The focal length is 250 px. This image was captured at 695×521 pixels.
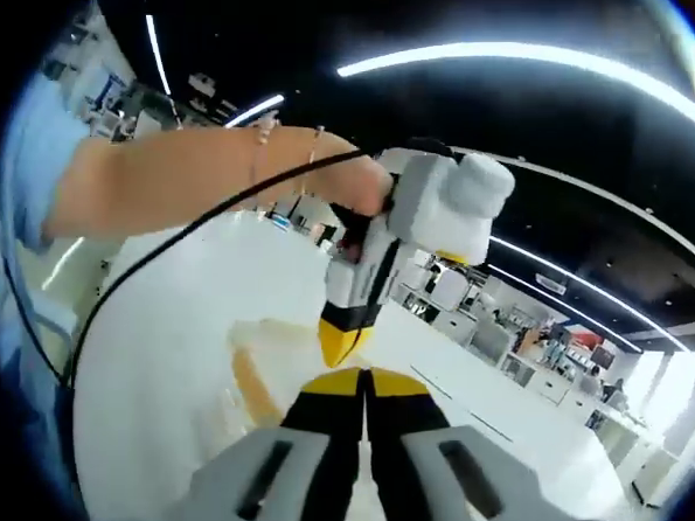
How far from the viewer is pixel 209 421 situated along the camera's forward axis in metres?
0.153

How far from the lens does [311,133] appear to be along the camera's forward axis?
166 mm

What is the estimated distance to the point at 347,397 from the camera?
0.261ft

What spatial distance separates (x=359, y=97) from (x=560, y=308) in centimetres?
568.1

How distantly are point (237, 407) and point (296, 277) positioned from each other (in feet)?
1.899

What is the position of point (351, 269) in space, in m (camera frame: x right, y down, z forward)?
(0.002, 0.006, 0.163)

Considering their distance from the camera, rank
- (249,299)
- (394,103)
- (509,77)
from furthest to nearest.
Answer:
(394,103) > (509,77) > (249,299)

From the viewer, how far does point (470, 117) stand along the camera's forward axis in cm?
220.9

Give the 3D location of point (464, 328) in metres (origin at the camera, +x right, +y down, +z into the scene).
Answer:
(1.160, 0.690, 2.198)

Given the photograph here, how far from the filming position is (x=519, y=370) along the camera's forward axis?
1823 millimetres

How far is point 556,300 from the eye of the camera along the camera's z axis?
12.657 ft

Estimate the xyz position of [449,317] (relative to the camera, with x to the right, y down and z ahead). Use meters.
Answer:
(1.059, 0.598, 2.377)

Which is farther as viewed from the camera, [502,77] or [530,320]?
[530,320]

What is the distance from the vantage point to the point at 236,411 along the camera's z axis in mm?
183

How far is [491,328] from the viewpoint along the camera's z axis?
1.854 m

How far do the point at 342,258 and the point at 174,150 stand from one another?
144mm

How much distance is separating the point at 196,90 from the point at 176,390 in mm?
6787

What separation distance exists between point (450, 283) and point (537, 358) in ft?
4.750

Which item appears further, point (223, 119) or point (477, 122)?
point (223, 119)

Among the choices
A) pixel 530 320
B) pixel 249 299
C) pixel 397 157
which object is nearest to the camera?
pixel 249 299

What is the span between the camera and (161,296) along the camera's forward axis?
26.6 cm

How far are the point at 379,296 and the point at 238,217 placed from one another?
117.3 cm
